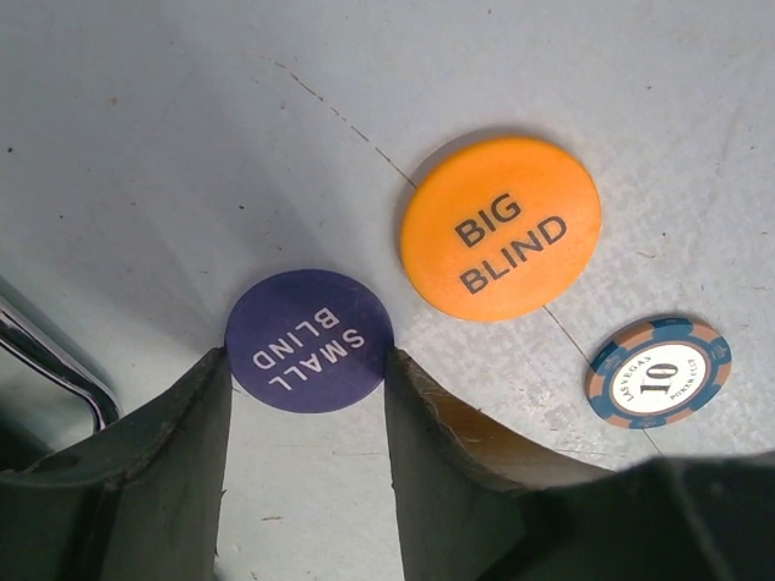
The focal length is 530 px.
(1) How far from the tips of my gripper is the orange button at pixel column 503, row 217? Measure in cm.
Solution: approx. 6.4 centimeters
